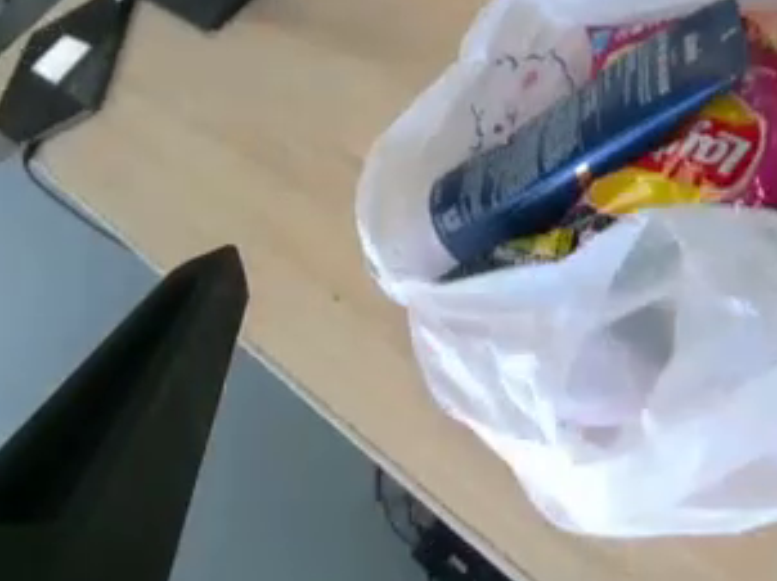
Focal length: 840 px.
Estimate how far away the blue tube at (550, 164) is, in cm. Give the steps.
Physical size ≈ 16.2 cm
Edge pixels: (441, 239), (742, 35)
Size in the image = √((742 − 441)² + (239 − 35)²) = 364 px
Distance from the camera = focal length × physical size ÷ size in the image = 840 × 16.2 ÷ 364 = 37.4 cm
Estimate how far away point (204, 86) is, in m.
0.741
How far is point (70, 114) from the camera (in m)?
0.787
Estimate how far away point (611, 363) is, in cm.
29.5
